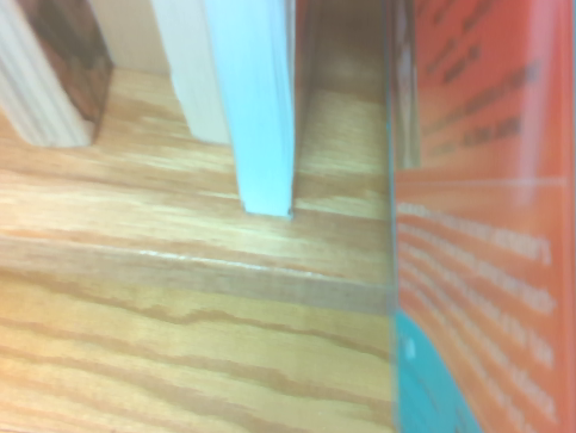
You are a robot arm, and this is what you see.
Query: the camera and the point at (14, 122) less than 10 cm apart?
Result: No.
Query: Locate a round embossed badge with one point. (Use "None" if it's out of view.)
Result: None
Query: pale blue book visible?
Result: Yes.
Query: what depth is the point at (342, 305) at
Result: 19.1 cm.
